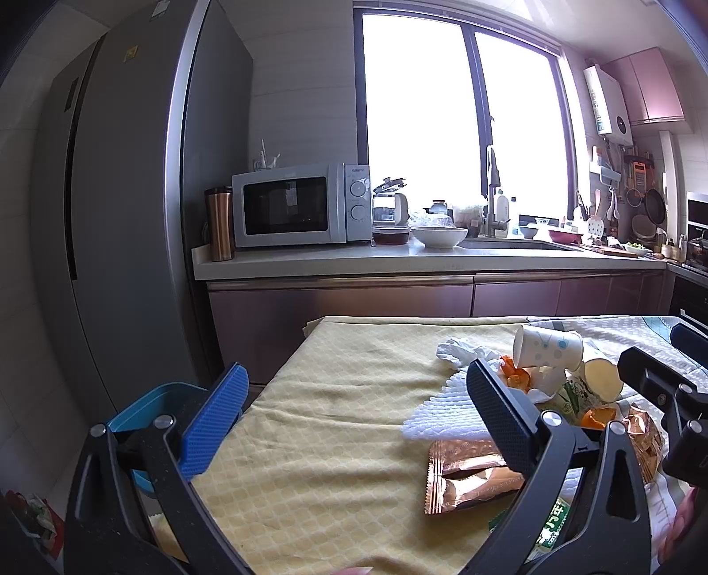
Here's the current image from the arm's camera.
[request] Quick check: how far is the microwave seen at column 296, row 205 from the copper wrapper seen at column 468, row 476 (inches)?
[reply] 31.5 inches
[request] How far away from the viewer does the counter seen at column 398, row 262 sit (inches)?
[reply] 26.2 inches
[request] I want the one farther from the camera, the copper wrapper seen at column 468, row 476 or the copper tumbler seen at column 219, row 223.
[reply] the copper tumbler
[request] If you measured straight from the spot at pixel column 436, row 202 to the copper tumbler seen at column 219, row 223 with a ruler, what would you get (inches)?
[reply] 37.3 inches
